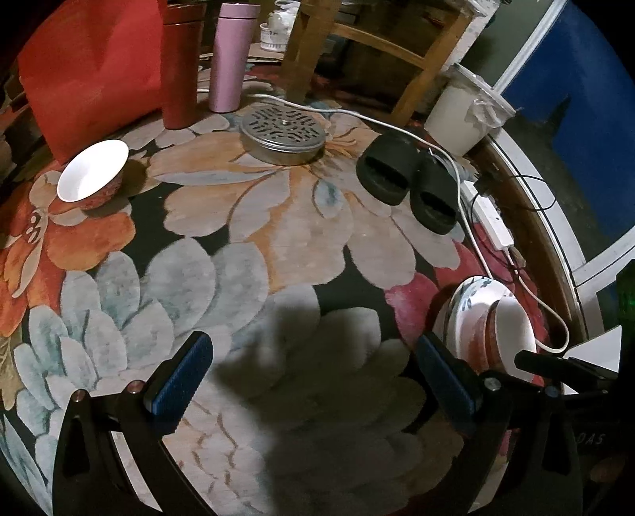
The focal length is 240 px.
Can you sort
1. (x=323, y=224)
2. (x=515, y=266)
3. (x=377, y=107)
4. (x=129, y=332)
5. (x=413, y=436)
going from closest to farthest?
(x=129, y=332) → (x=413, y=436) → (x=323, y=224) → (x=515, y=266) → (x=377, y=107)

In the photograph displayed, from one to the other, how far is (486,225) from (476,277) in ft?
0.826

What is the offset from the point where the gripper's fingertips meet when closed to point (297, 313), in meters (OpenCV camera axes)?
(-0.018, 0.015, 0.115)

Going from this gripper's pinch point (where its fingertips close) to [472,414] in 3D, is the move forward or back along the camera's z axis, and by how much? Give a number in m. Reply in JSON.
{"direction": "back", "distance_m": 0.074}

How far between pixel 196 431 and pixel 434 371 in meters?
0.203

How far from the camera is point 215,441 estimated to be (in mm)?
164

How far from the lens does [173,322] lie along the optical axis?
0.203 m

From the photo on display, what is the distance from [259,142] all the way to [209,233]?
0.481ft

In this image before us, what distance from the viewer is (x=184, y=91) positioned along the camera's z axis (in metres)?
0.266

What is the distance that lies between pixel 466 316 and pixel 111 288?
41.1 centimetres

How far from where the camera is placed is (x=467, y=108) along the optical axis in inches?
17.82

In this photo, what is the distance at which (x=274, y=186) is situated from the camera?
0.314 metres

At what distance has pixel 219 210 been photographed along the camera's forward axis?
27.3 centimetres

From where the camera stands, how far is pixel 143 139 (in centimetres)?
29.0

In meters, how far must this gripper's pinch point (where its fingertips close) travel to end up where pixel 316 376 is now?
0.117

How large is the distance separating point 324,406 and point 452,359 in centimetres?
16.7

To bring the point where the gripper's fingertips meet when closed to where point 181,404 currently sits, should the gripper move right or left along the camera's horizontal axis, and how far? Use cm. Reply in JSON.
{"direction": "left", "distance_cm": 5.1}

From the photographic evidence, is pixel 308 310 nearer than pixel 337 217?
Yes

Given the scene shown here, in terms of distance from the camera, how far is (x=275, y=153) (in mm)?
315

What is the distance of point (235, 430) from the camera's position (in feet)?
0.574

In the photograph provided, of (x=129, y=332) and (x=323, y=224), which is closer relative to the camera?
(x=129, y=332)

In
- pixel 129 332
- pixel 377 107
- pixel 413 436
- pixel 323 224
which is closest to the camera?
pixel 129 332

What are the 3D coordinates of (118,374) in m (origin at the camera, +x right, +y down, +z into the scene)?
(-0.188, 0.105, 0.159)

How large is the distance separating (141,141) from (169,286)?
270 mm

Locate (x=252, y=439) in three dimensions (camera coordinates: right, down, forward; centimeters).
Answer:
(-5.7, 15.9, 17.5)

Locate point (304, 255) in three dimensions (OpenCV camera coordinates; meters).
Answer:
(-0.012, -0.010, 0.279)

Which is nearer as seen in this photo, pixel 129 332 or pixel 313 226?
pixel 129 332
